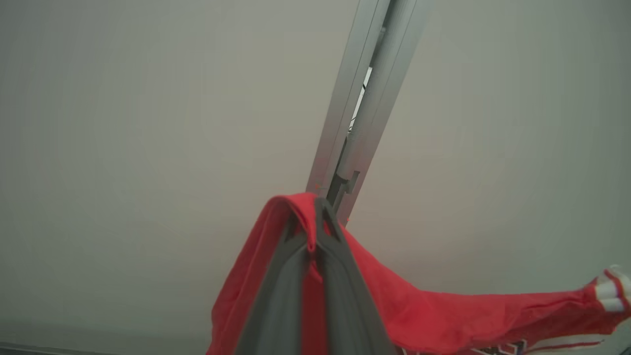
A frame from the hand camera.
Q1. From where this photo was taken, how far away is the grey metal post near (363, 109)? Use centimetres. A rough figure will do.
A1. Somewhere near 28 centimetres.

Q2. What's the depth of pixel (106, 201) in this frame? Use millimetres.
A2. Pixel (106, 201) sits about 264 millimetres away.

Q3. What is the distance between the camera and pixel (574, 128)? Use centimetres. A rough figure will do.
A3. That's 34 centimetres.

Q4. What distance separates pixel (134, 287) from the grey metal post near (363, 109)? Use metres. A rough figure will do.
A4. About 0.38 metres, straight-line.

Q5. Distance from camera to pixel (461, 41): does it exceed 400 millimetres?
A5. No.

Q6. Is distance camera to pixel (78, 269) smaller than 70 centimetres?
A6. Yes.

